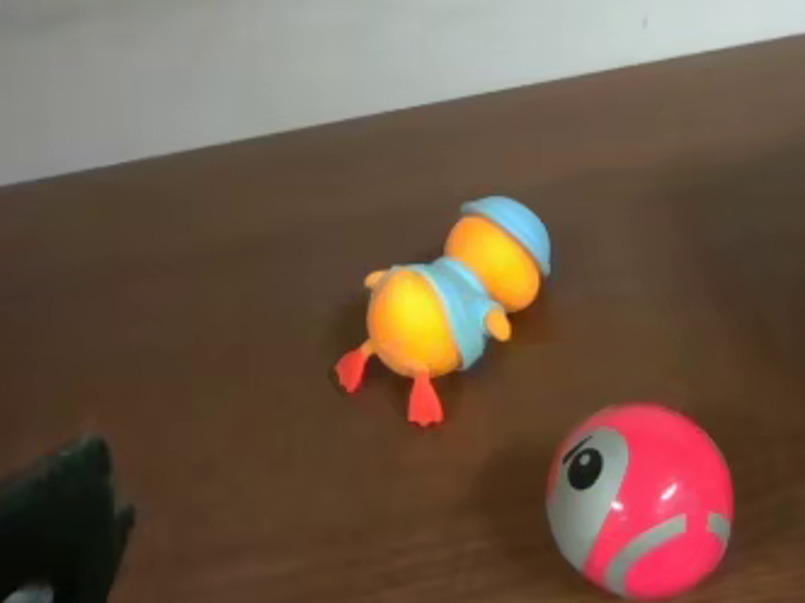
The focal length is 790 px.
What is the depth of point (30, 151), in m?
0.626
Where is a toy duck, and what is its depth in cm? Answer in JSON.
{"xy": [498, 240], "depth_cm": 37.3}
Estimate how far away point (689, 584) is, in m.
0.233
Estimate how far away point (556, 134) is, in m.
0.547
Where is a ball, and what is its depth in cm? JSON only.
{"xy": [638, 504], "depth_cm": 22.4}
